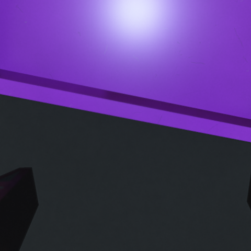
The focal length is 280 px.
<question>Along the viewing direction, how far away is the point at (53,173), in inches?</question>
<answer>Approximately 5.9 in</answer>
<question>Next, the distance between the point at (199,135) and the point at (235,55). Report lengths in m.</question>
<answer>Approximately 0.041 m</answer>
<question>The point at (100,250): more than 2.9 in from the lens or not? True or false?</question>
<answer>True</answer>
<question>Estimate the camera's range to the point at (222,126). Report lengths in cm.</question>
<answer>Approximately 11.9 cm</answer>
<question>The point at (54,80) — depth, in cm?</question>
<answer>Approximately 12.6 cm</answer>
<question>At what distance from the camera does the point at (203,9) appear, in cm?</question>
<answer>Approximately 11.4 cm</answer>
